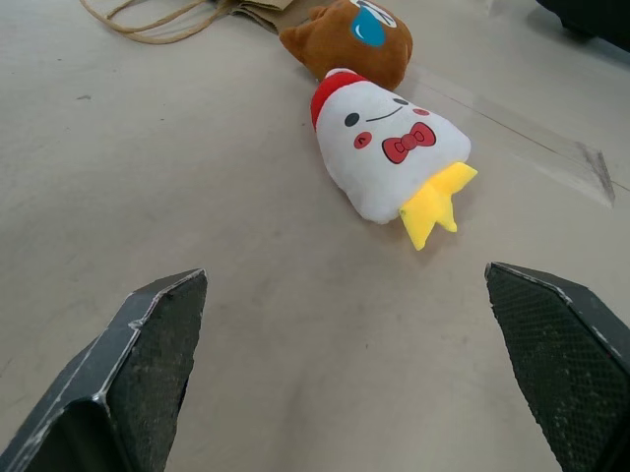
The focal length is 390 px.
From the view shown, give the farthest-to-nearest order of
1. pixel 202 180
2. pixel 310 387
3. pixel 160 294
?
pixel 202 180 → pixel 310 387 → pixel 160 294

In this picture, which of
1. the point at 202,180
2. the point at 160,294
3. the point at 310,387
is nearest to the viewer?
the point at 160,294

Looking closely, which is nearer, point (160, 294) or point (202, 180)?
point (160, 294)

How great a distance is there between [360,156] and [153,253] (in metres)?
0.117

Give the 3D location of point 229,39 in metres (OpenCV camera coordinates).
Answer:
(-0.069, -0.169, 0.332)

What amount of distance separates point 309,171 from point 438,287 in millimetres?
105

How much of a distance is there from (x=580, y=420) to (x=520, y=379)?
20 mm

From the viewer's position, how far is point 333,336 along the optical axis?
7.05 inches

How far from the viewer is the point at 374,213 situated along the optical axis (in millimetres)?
202

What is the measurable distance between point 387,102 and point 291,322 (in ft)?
0.421

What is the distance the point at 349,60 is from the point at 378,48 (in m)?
0.021

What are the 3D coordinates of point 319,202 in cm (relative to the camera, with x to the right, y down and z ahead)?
(0.6, -2.0, 23.2)

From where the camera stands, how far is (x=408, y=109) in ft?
0.684

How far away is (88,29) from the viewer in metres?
0.315

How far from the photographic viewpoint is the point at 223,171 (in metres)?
0.235

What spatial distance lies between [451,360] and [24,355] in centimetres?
18.4

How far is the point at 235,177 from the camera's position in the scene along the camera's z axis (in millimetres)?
233

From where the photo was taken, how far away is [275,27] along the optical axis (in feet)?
1.136

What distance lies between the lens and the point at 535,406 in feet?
0.266

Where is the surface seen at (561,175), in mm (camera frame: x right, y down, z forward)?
(183, -44, 279)

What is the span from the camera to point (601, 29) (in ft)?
1.267

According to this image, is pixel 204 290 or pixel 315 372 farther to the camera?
pixel 315 372

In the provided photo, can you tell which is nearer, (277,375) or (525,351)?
(525,351)
